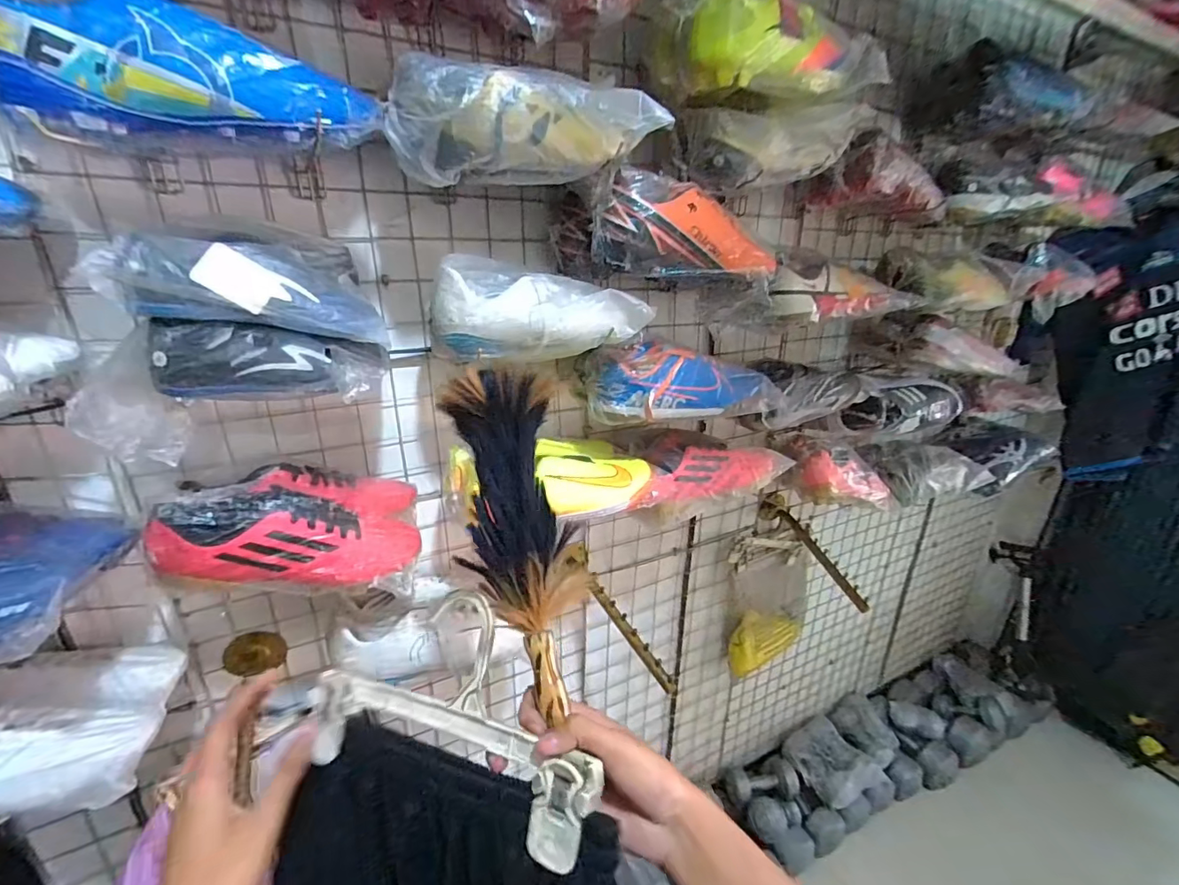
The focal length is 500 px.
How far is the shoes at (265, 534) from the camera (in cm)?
56.1
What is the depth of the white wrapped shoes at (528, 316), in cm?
58.8
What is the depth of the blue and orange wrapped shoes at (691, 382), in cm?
70.1
